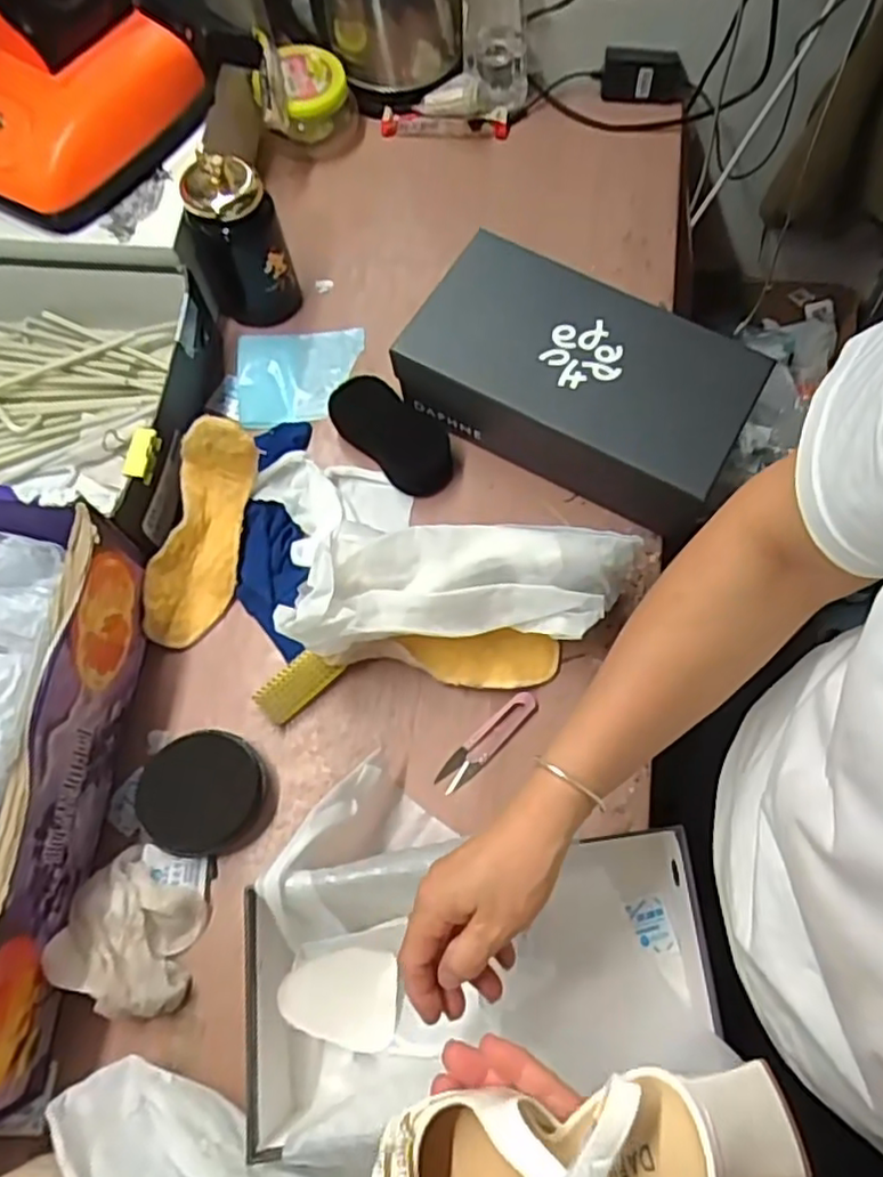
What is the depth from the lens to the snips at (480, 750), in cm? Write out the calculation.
Opposite edges: (436, 784), (529, 691)
True span parallel to the image plane: about 10.9 cm
Apparent span = sqrt((529 - 436)^2 + (784 - 691)^2) = 132 px
Focal length: about 750 px
Distance from the camera = focal length * true span / apparent span = 750 * 10.9 / 132 = 61.9 cm
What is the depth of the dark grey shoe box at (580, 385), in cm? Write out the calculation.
Opposite edges: (421, 305), (729, 455)
True span parallel to the image plane: about 31.5 cm
Apparent span = sqrt((729 - 421)^2 + (455 - 305)^2) = 343 px
Distance from the camera = focal length * true span / apparent span = 750 * 31.5 / 343 = 68.9 cm
